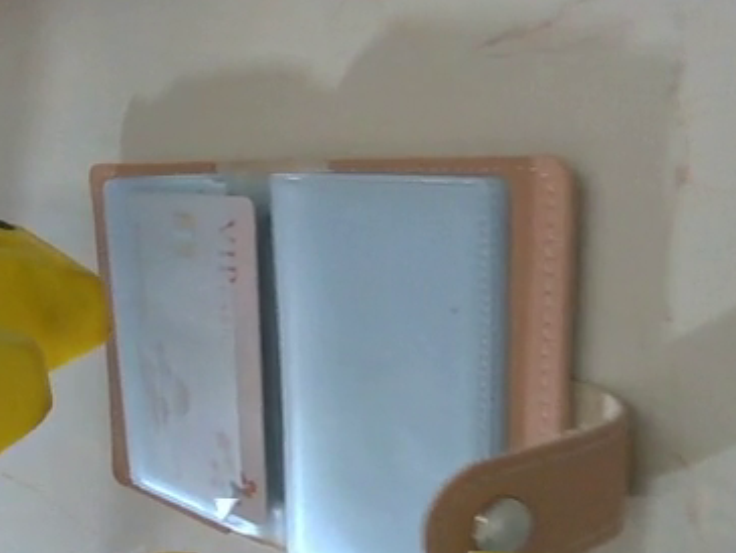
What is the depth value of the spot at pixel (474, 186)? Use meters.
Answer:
0.15 m
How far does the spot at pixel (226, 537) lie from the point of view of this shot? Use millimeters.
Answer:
229 mm
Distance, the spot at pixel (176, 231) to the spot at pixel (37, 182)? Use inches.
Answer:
4 in
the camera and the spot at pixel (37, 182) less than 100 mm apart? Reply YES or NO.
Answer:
NO
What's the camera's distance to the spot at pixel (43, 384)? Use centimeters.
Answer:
13 cm
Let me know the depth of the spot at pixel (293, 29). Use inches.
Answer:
7 in
